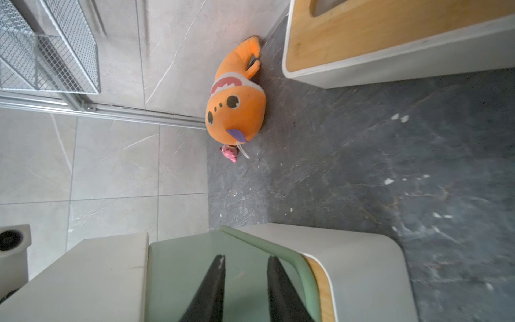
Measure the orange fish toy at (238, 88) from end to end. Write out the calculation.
Real span ≈ 21.0 cm
Endpoints: (230, 145), (245, 40)
Span in the image = √((245 - 230)² + (145 - 40)²) = 106 px
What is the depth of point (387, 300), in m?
0.129
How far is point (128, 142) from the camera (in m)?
0.663
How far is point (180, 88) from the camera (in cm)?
55.4
